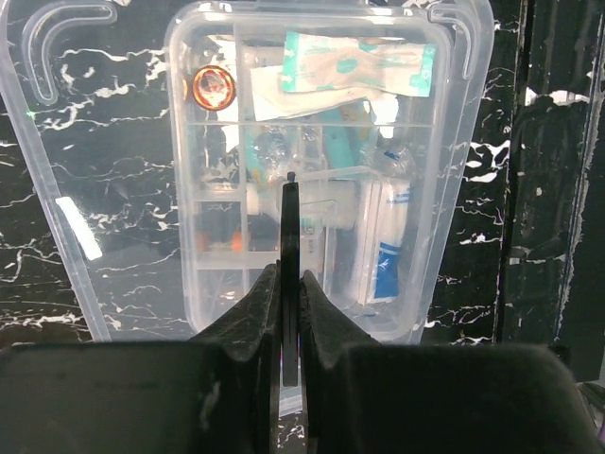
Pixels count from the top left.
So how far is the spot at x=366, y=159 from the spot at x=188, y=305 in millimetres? 151
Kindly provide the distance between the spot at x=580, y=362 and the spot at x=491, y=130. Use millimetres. 308
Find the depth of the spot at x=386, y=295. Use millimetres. 244
